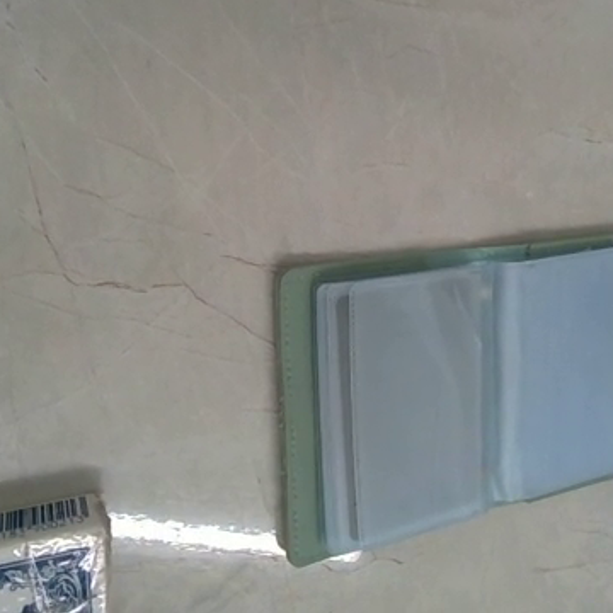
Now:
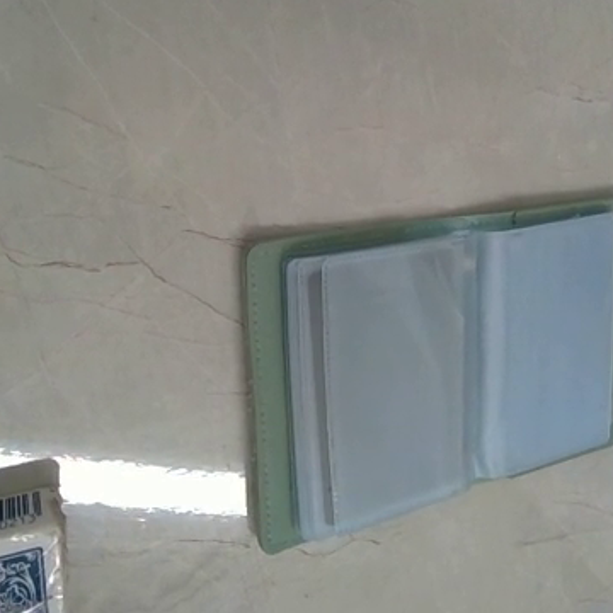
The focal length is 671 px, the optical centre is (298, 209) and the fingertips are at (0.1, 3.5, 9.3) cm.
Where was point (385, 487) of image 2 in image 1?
[407, 505]
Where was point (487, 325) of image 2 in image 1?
[504, 351]
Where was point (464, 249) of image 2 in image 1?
[481, 278]
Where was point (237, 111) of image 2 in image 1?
[273, 148]
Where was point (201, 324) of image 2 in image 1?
[237, 343]
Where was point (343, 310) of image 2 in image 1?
[368, 333]
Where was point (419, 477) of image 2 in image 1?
[440, 497]
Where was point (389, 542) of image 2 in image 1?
[410, 562]
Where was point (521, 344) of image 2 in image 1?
[537, 371]
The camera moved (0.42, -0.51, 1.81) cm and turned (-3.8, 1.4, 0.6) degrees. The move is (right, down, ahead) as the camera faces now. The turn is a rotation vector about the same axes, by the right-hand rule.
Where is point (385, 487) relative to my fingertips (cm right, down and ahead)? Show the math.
Same point in image 1: (407, 505)
Lens distortion: small
Without the rotation = (407, 505) rotated by (3.8, -1.4, -0.6) degrees = (390, 451)
Disparity in y = 451 − 487 = -36 px
Pixels from centre = 451 − 209 = 242 px
Depth = (focal length × move down − pixels from centre × move ahead) ÷ disparity = (671 × (-0.51) − 242 × 1.81) ÷ (-36) = (-342.21 − 438.02) ÷ (-36) = -780.23 ÷ (-36) = 21.7 cm
Right of the camera = (x − centre x) × depth ÷ focal length = (385 − 298) × 21.7 ÷ 671 = 2.8 cm
Down from the camera = (y − centre y) × depth ÷ focal length = (487 − 209) × 21.7 ÷ 671 = 9.0 cm
From the fingertips = (right, down, depth) − fingertips = (2.8, 9.0, 21.7) − (0.1, 3.5, 9.3) = (2.7, 5.5, 12.4) cm
Between the fingers? no
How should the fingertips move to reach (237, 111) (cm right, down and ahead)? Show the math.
Same point in image 1: (273, 148)
Lens distortion: small
Without the rotation = (273, 148) rotated by (3.8, -1.4, -0.6) degrees = (255, 103)
Disparity in x = 255 − 237 = 18 px
Pixels from centre = 255 − 298 = -43 px
Depth = (focal length × move right − pixels from centre × move ahead) ÷ disparity = (671 × 0.42 − (-43) × 1.81) ÷ 18 = (281.82 − (-77.83)) ÷ 18 = 359.65 ÷ 18 = 20.0 cm
Right of the camera = (x − centre x) × depth ÷ focal length = (237 − 298) × 20.0 ÷ 671 = -1.8 cm
Down from the camera = (y − centre y) × depth ÷ focal length = (111 − 209) × 20.0 ÷ 671 = -2.9 cm
From the fingertips = (right, down, depth) − fingertips = (-1.8, -2.9, 20.0) − (0.1, 3.5, 9.3) = (-1.9, -6.4, 10.7) cm
Between the fingers? no
